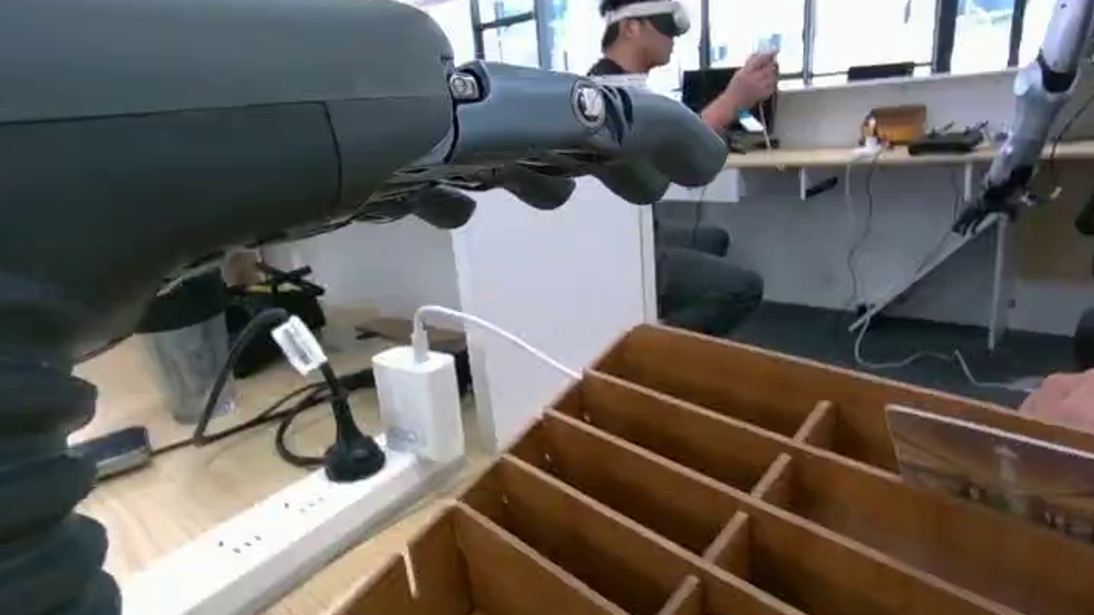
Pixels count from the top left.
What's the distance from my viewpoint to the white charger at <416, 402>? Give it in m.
0.408 meters
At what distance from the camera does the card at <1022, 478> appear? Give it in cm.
15.8 centimeters
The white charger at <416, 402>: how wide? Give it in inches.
2.1 inches
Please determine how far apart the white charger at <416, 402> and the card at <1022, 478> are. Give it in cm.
31.3 centimeters
